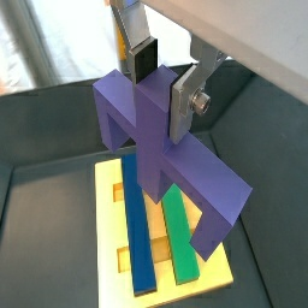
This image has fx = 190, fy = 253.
> How far is point x=34, y=100 from point x=28, y=252? In centimeters, please. A rough figure will do.
24 cm
> what depth is point x=10, y=13 at
In centimeters, please. A rough figure will do.
35 cm
> how far away is the yellow board at x=114, y=259 from point x=85, y=272
In centimeters, please. A rough figure will do.
9 cm
> Camera distance of the yellow board at x=114, y=259? In centimeters, please. A rough figure will do.
34 cm
> Camera-to-point x=296, y=149 range? In centimeters, please. A rough figure will do.
36 cm
> What's the distance to point x=34, y=100 from the camera position? In centimeters, please. A rough figure will do.
39 cm
> Say the depth of point x=117, y=183. In centimeters, please. A rough figure will do.
41 cm
> What's the distance from my viewpoint to point x=28, y=252? In centimeters, please. A rough figure will do.
39 cm
